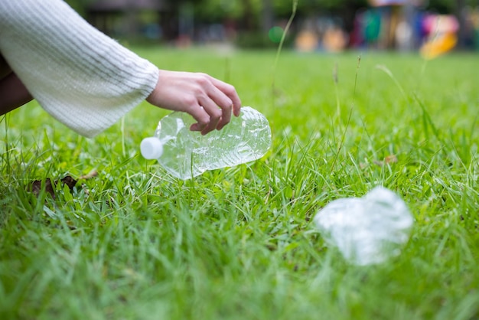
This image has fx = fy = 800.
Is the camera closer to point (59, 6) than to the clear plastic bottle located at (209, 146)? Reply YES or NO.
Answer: YES.
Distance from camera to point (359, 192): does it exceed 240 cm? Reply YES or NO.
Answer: NO.
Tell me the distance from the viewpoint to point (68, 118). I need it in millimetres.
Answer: 985 mm.
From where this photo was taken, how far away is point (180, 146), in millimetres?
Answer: 1240 mm.
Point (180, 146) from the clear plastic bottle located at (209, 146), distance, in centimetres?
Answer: 6.3 cm.
